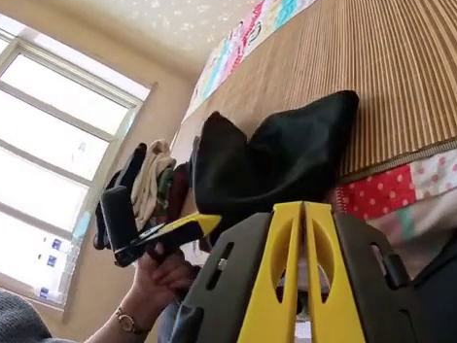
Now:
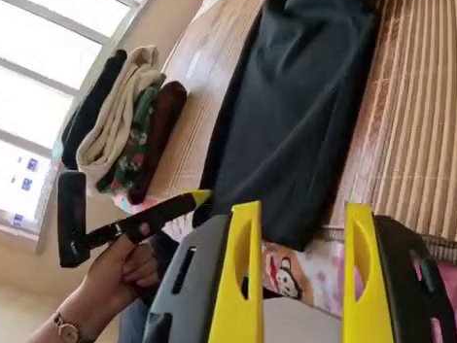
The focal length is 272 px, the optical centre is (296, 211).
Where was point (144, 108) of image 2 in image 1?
[164, 183]
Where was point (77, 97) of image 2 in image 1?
[91, 187]
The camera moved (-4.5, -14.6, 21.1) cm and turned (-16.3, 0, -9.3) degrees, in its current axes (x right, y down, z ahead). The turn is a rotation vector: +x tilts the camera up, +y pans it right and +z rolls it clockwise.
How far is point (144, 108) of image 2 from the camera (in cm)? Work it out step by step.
Same point in image 1: (164, 183)
Lens distortion: too large to triangulate
Depth ~ 49.3 cm
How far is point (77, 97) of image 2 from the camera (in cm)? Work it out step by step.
Same point in image 1: (91, 187)
Lens distortion: too large to triangulate
Depth ~ 116.5 cm
